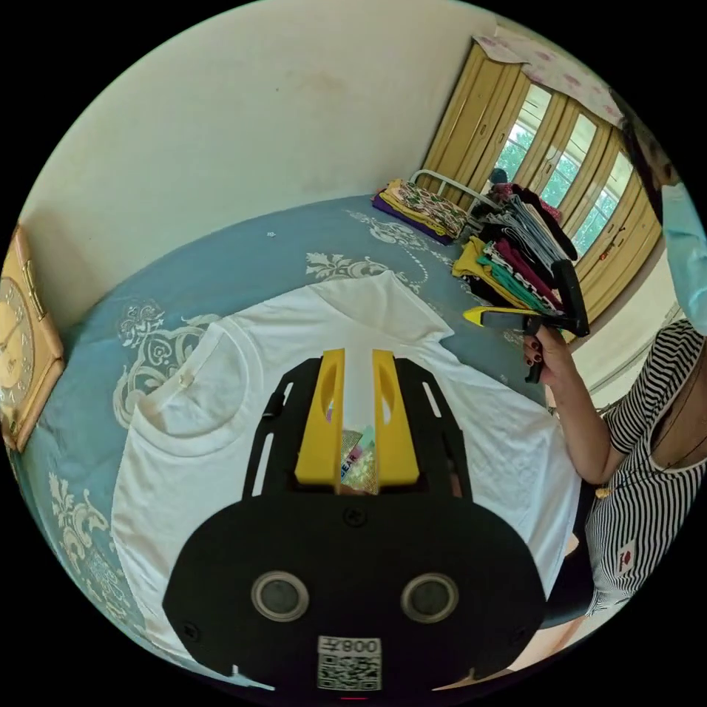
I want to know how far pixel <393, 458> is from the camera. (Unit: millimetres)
Pixel <393, 458> sits 66 mm from the camera.

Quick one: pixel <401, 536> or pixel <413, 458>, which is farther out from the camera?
Between pixel <413, 458> and pixel <401, 536>, the more distant from the lens is pixel <413, 458>.

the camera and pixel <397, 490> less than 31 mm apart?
no

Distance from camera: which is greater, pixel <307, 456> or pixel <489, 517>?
For pixel <307, 456> versus pixel <489, 517>, the deeper object is pixel <307, 456>.

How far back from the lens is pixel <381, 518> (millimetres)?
The depth of pixel <381, 518> is 45 mm.

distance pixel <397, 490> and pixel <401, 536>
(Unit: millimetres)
distance from pixel <397, 490> to pixel <401, 536> is roughly 20 mm

